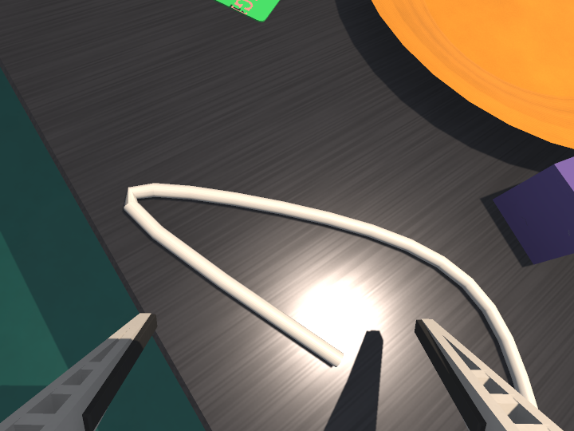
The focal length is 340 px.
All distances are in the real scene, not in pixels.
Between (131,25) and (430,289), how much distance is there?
0.185 metres

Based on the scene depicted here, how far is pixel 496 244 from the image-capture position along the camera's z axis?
155mm

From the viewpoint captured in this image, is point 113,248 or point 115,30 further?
point 115,30

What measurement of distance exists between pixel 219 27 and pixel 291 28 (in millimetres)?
38

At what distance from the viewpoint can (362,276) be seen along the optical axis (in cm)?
14.0

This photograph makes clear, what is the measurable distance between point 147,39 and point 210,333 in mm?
140

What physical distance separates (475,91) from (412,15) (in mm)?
58

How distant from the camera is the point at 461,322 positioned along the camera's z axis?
13.9 cm

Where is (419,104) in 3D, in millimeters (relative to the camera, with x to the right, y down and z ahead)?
(69, -58, 179)

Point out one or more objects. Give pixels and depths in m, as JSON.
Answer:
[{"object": "block", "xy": [543, 212], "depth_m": 0.143}, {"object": "plate", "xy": [497, 56], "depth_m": 0.197}]

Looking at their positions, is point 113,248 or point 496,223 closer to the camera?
point 113,248

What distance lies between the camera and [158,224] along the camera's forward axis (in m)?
0.129

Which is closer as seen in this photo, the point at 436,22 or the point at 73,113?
the point at 73,113

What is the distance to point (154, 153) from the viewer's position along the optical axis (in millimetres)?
145

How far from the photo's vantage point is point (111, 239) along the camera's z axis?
0.423 feet

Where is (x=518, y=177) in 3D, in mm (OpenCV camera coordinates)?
(116, -19, 172)

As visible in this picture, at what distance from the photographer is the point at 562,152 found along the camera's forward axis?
18.3 cm

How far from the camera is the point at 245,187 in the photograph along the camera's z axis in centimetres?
14.6
